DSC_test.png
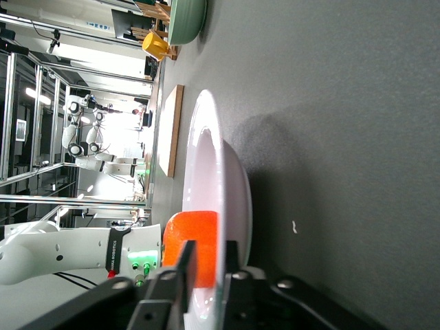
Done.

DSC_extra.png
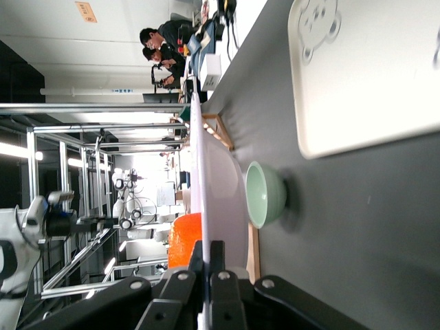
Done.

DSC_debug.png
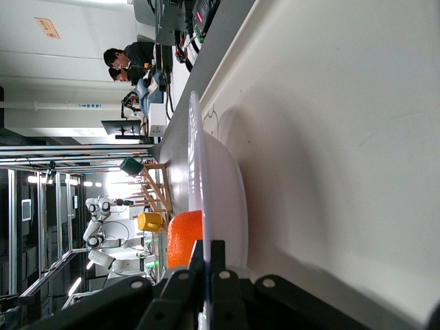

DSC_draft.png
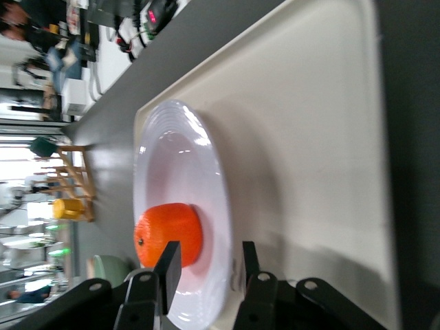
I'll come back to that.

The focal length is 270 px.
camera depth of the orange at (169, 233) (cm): 24.7
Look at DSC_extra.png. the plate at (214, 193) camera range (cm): 17.1
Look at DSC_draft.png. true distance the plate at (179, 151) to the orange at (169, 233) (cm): 9.4
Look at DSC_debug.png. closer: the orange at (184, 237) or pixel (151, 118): orange at (184, 237)
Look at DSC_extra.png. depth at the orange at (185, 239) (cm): 20.2
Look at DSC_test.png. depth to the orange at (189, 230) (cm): 19.6
